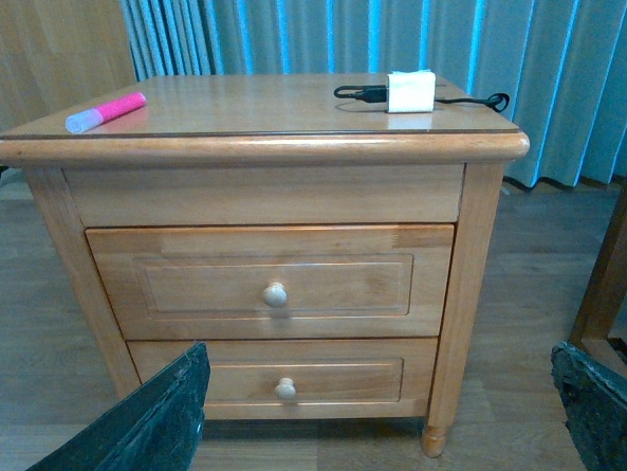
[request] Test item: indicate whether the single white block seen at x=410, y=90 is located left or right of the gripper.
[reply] right
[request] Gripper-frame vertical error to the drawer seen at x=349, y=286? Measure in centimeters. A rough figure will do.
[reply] 18 down
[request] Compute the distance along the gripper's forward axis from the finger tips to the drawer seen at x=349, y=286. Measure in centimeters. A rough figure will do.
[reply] 30
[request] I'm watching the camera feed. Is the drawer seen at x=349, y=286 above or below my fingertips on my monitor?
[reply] above
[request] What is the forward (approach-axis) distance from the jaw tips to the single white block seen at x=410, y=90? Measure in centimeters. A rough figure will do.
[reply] 37
